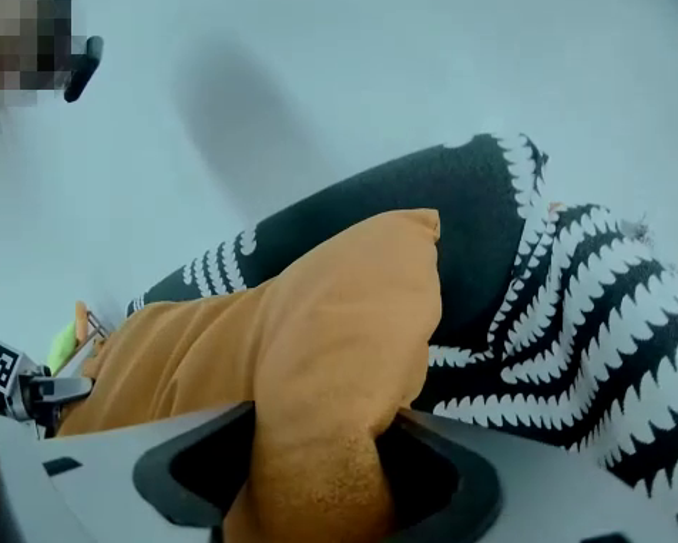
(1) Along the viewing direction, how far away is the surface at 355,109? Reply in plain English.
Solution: Measured from the camera, the surface at 355,109 is 30.4 centimeters away.
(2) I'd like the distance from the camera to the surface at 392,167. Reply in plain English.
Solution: From where the picture was taken, the surface at 392,167 is about 31.4 centimeters away.
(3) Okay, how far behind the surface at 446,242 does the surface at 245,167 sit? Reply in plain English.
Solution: The surface at 245,167 is farther from the camera than the surface at 446,242 by 10.2 centimeters.
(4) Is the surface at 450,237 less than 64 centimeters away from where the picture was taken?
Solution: Yes
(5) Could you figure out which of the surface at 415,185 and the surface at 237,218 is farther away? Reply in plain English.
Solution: Given the surface at 415,185 and the surface at 237,218, the farther one from the lens is the surface at 237,218.
